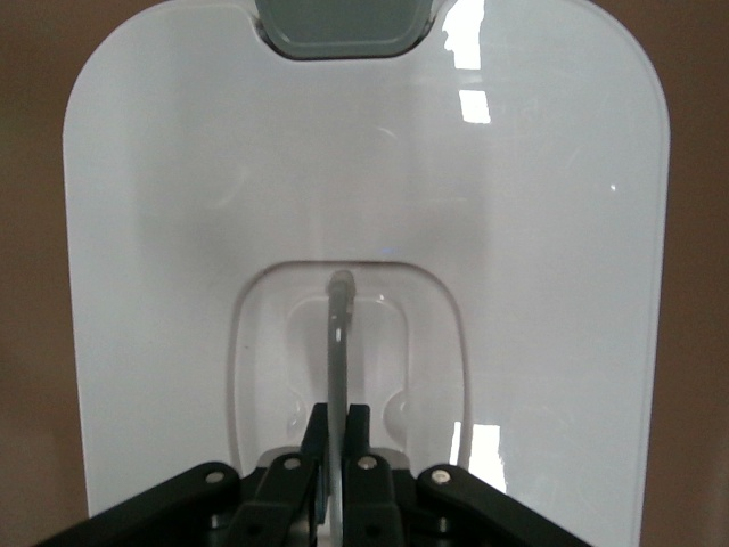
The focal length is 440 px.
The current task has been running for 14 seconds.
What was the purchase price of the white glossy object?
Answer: Cannot tell from the photo
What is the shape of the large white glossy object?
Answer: Rectangular with rounded corners
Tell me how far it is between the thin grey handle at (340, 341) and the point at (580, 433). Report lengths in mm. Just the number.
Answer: 99
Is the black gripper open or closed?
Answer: Nearly closed
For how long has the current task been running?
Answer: The current task has been running for 14 seconds.
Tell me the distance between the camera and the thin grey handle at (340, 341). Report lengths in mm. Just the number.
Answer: 165
